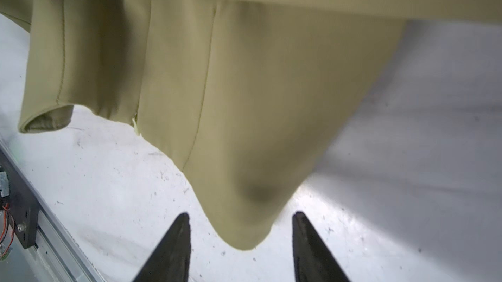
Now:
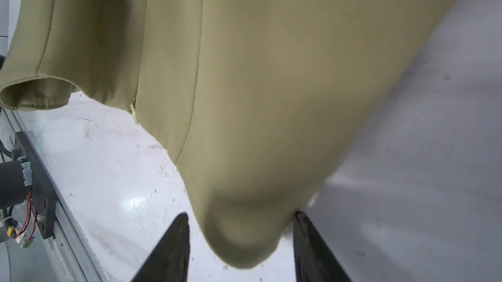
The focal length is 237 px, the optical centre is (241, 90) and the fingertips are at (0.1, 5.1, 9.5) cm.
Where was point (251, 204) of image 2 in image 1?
[248, 200]
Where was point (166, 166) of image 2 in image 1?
[167, 171]
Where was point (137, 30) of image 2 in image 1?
[139, 54]
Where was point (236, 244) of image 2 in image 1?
[236, 232]
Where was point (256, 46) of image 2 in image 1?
[257, 83]
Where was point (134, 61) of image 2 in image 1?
[136, 81]
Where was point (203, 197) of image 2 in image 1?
[211, 195]
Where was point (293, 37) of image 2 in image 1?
[284, 78]
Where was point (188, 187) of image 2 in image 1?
[195, 188]
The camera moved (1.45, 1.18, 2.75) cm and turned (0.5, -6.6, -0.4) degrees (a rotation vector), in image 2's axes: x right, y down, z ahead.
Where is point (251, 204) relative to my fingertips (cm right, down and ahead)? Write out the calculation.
Match in image 1: (248, 200)
Lens distortion: small
With the camera's turn undone = (248, 200) rotated by (-0.5, 6.6, 0.4) degrees = (275, 204)
Parallax in x = 275 - 251 = 24 px
Pixels from centre = 275 - 241 = 34 px
Depth = (focal length * move right - pixels from centre * move ahead) / parallax = (237 * 1.45 - 34 * 2.75) / 24 = (343.65 - 93.5) / 24 = 250.15 / 24 = 10.4 cm
Right of the camera ~ 0.4 cm
Down from the camera ~ 4.7 cm
From the fingertips = (right, down, depth) - fingertips = (0.4, 4.7, 10.4) - (0.1, 5.1, 9.5) = (0.3, -0.4, 0.9) cm
Between the fingers? maybe
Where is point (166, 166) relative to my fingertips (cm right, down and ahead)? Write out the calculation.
Match in image 1: (167, 171)
Lens distortion: small
With the camera's turn undone = (167, 171) rotated by (-0.5, 6.6, 0.4) degrees = (195, 171)
Parallax in x = 195 - 166 = 29 px
Pixels from centre = 195 - 241 = -46 px
Depth = (focal length * move right - pixels from centre * move ahead) / parallax = (237 * 1.45 - (-46) * 2.75) / 29 = (343.65 - (-126.5)) / 29 = 470.15 / 29 = 16.2 cm
Right of the camera ~ -5.1 cm
Down from the camera ~ 4.9 cm
From the fingertips = (right, down, depth) - fingertips = (-5.1, 4.9, 16.2) - (0.1, 5.1, 9.5) = (-5.2, -0.2, 6.7) cm
Between the fingers? no
